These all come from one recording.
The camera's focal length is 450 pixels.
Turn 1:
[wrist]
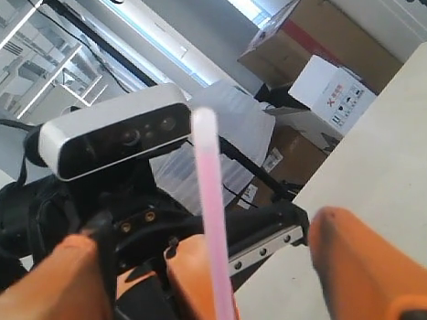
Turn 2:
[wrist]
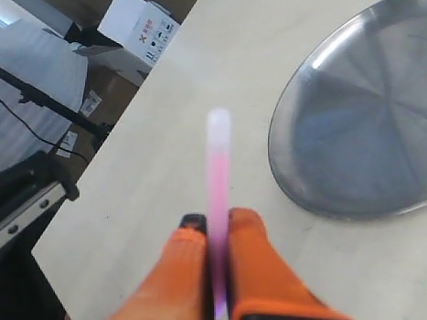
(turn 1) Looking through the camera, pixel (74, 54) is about 14.8 ft away.
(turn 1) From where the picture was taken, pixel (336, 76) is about 7.5 ft away.
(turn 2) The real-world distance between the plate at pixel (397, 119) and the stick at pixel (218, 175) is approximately 1.1 ft.
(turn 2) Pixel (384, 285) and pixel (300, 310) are 1.0 ft apart.
